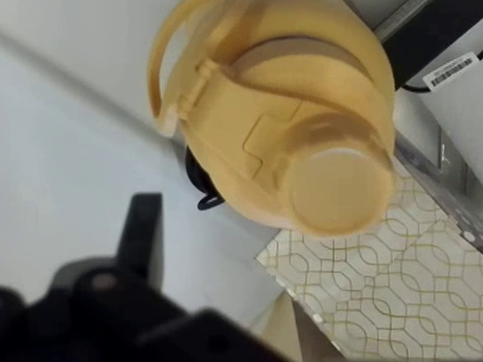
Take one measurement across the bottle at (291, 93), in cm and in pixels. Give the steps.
True span ≈ 8.6 cm
Opposite edges: (202, 169), (369, 29)
Span in the image = √((369 − 202)² + (169 − 29)²) = 218 px
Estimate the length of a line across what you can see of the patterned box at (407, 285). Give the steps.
True span ≈ 10.3 cm
Opposite edges: (339, 352), (461, 233)
Span in the image = √((461 − 339)² + (352 − 233)²) = 170 px
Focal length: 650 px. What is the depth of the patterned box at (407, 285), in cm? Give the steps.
Depth = focal length × true span / span in the image = 650 × 10.3 / 170 = 39.4 cm
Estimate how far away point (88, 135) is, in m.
0.48
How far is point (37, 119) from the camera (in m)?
0.47
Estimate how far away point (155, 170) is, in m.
0.49
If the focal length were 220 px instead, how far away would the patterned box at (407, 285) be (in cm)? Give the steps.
Depth = focal length × true span / span in the image = 220 × 10.3 / 170 = 13.3 cm
